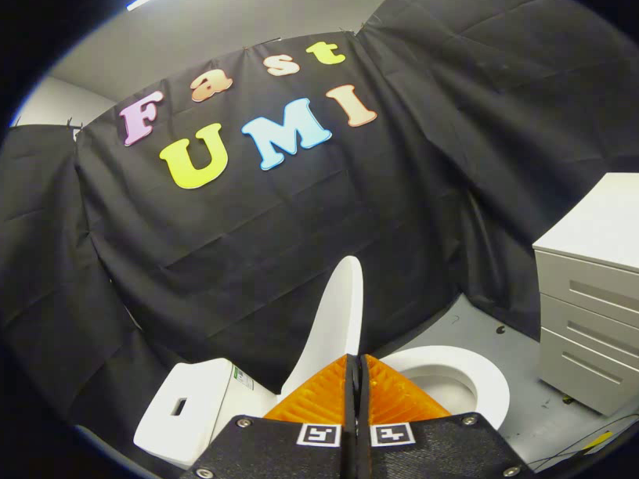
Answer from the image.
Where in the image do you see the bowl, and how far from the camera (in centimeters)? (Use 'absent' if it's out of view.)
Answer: column 473, row 379, 30.7 centimetres
